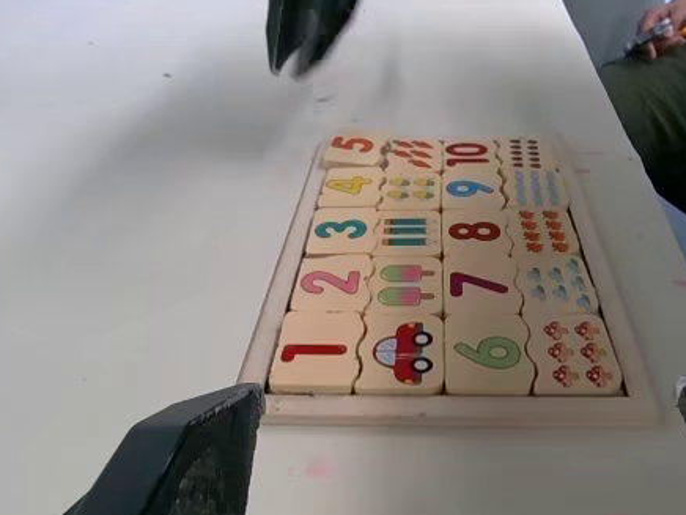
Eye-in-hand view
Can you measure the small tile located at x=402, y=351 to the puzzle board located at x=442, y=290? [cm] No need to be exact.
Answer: 4 centimetres
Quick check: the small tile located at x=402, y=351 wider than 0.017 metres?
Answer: yep
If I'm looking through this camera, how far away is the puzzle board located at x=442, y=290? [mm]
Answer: 234 millimetres
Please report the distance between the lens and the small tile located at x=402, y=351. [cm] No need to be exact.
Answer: 21 centimetres
